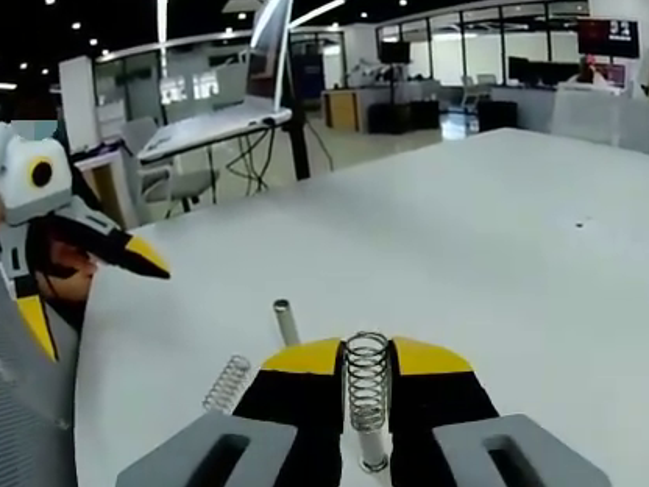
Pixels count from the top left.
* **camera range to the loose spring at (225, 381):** 0.237m
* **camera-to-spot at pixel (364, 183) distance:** 0.626m
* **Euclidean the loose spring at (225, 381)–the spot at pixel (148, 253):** 0.126m
